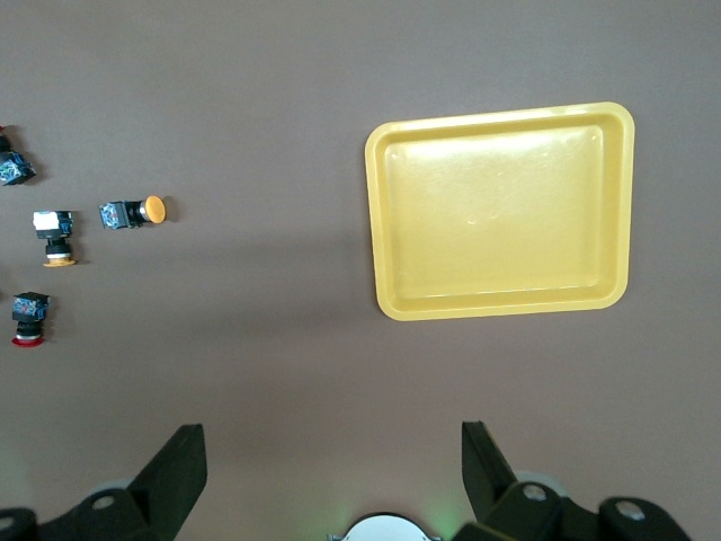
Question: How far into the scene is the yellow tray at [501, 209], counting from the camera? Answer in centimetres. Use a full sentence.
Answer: The distance from the camera to the yellow tray at [501, 209] is 58.9 cm.

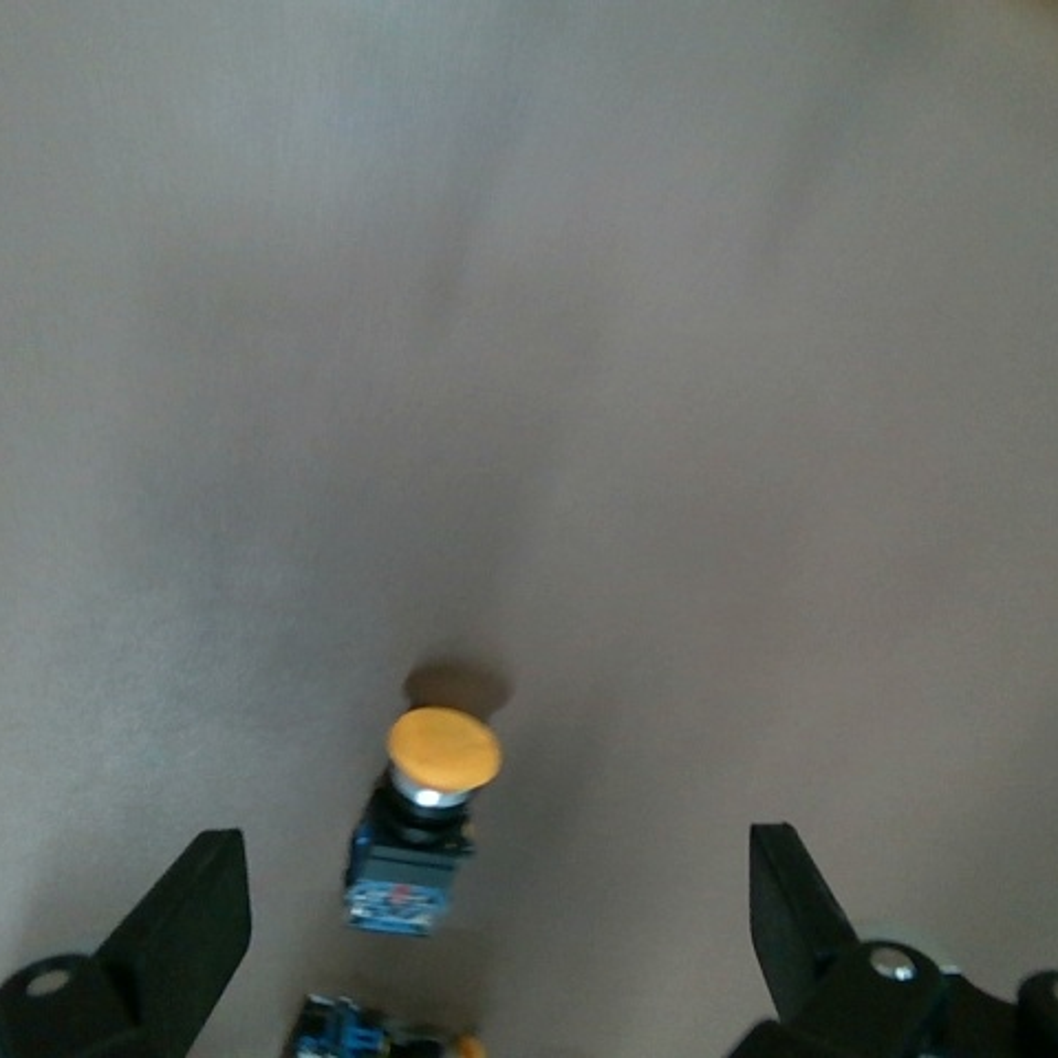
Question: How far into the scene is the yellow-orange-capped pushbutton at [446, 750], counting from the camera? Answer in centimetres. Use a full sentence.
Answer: The distance from the camera to the yellow-orange-capped pushbutton at [446, 750] is 28.6 cm.

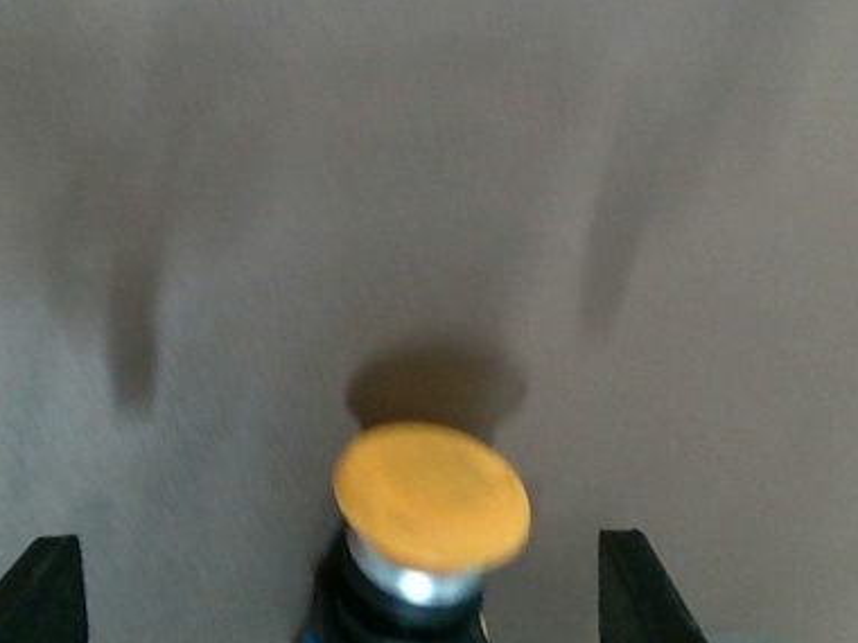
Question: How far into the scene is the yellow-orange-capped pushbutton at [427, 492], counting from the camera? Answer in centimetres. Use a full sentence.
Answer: The distance from the camera to the yellow-orange-capped pushbutton at [427, 492] is 16.8 cm.

